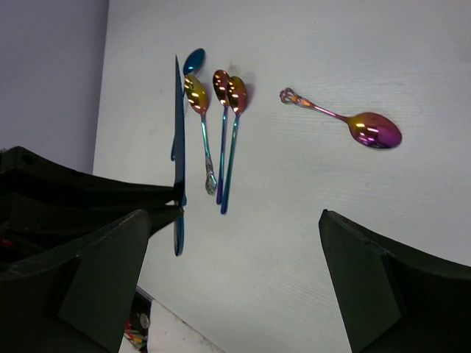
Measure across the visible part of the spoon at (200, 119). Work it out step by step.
Real span ~ 19.1 cm
Endpoints: (191, 74), (216, 188)
Span in pixels = sqrt((216 - 191)**2 + (188 - 74)**2) = 117 px
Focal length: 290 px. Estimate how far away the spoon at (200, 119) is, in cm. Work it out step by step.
Distance from the camera = focal length * real span / span in pixels = 290 * 19.1 / 117 = 47.3 cm
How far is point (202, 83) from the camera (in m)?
0.48
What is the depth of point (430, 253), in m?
0.27
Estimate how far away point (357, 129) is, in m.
0.31
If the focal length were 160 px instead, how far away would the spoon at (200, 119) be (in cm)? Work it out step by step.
Distance from the camera = focal length * real span / span in pixels = 160 * 19.1 / 117 = 26.1 cm
